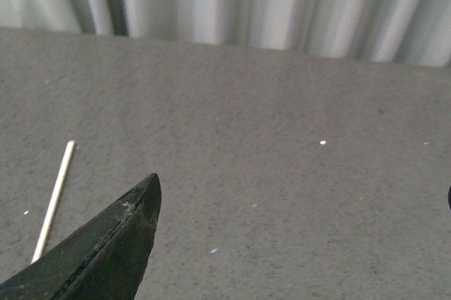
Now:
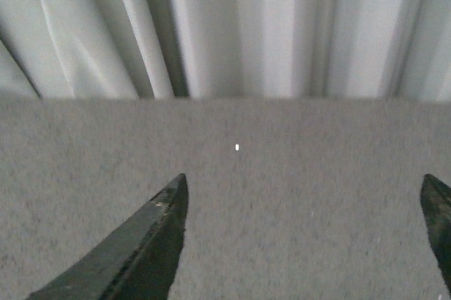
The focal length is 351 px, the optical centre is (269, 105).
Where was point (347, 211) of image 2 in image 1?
[246, 115]
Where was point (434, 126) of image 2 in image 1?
[324, 67]
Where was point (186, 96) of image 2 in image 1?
[125, 34]
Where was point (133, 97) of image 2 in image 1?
[77, 31]
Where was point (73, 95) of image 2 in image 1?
[19, 24]
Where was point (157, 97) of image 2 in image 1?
[98, 34]
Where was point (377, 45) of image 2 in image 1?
[284, 0]
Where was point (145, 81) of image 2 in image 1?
[88, 18]
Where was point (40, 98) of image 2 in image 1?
out of view
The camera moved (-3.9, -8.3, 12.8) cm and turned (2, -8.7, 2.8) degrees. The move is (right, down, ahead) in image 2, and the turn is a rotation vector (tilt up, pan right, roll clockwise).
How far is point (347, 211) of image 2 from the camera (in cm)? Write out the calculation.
Same point in image 1: (246, 115)
Lens distortion: small
Corrected for the turn = (246, 115) rotated by (-2, 8.7, -2.8) degrees = (300, 127)
Parallax in y = 127 - 211 = -84 px
Pixels from centre = 127 - 105 = 22 px
Depth = (focal length × move down - pixels from centre × move ahead) / parallax = (351 × (-8.3) - 22 × 12.8) / (-84) = (-2913.3 - 281.6) / (-84) = -3194.9 / (-84) = 38.0 cm
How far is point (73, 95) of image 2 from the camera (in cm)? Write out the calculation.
Same point in image 1: (19, 24)
Lens distortion: small
Corrected for the turn = (19, 24) rotated by (-2, 8.7, -2.8) degrees = (90, 53)
Parallax in y = 53 - 95 = -42 px
Pixels from centre = 53 - 105 = -52 px
Depth = (focal length × move down - pixels from centre × move ahead) / parallax = (351 × (-8.3) - (-52) × 12.8) / (-42) = (-2913.3 - (-665.6)) / (-42) = -2247.7 / (-42) = 53.5 cm
